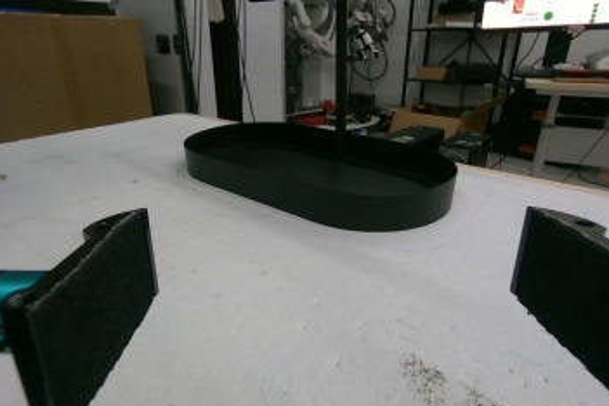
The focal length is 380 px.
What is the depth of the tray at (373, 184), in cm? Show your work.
Actual size ~ 24.8 cm
Opposite edges: (186, 154), (451, 199)
Size in pixels = sqrt((451 - 186)**2 + (199 - 154)**2) = 269 px
Depth = focal length * actual size / size in pixels = 380 * 24.8 / 269 = 35.0 cm
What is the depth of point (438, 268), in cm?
23.3
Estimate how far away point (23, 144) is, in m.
0.517
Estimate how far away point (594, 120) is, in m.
1.639
